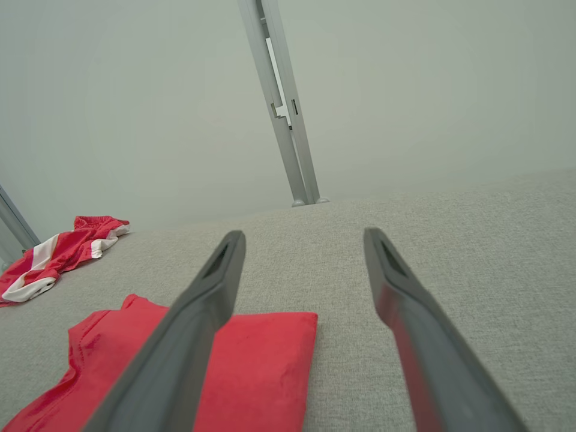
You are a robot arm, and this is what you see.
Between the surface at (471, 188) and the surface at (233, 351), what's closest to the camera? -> the surface at (233, 351)
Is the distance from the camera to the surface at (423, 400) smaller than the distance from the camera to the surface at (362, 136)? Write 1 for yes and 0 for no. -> 1
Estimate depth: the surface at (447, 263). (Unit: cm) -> 28.0 cm
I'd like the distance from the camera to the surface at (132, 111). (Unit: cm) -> 78.4 cm
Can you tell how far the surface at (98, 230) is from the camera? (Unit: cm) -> 57.0 cm
